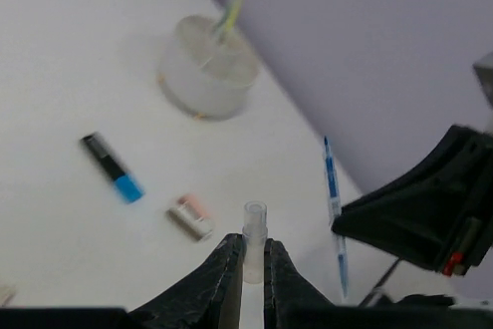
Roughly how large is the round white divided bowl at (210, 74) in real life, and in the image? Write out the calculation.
True size ~ 13.6 cm
Edge pixels: (167, 49), (250, 86)
Size in the image = sqrt((250 - 167)**2 + (86 - 49)**2) = 91 px
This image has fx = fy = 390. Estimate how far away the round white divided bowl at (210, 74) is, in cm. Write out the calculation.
Depth = focal length * true size / size in the image = 390 * 13.6 / 91 = 58.3 cm
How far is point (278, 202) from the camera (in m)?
0.66
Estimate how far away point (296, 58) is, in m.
0.83
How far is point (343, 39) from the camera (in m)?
0.76
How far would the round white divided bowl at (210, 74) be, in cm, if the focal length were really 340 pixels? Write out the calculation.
Depth = focal length * true size / size in the image = 340 * 13.6 / 91 = 50.8 cm
